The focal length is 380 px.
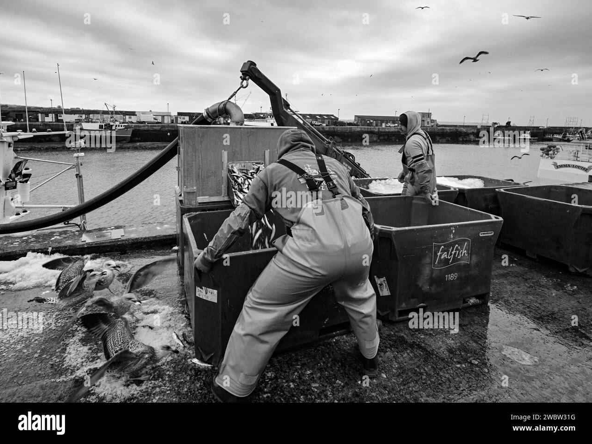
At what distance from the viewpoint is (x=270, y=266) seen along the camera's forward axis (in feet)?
8.26

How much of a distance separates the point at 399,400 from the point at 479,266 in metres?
1.82

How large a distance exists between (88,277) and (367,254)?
3.30 meters

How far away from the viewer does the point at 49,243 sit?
17.6 ft

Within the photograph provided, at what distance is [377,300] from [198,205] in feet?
7.62

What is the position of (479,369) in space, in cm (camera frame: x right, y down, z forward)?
(141, 114, 295)

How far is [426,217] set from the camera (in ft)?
16.3

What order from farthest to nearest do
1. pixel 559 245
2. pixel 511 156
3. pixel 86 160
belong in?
pixel 511 156
pixel 86 160
pixel 559 245

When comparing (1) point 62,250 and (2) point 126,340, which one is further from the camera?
(1) point 62,250

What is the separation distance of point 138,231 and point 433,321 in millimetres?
4518

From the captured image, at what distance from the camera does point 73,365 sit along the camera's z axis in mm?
2909

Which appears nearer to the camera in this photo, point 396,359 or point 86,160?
point 396,359

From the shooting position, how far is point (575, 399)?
2639mm

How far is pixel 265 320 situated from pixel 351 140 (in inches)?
2096

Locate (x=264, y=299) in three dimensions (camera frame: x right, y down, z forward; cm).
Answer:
(-20, 50, 248)

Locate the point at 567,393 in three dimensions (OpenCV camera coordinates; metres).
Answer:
(1.92, 1.21, 2.70)

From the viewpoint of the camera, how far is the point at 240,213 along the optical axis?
2.60 metres

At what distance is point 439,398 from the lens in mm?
2621

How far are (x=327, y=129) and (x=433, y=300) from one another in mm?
50420

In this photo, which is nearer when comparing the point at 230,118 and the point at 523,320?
the point at 523,320

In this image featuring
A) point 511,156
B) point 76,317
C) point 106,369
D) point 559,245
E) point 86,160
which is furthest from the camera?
point 511,156

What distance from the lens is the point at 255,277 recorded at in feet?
9.46
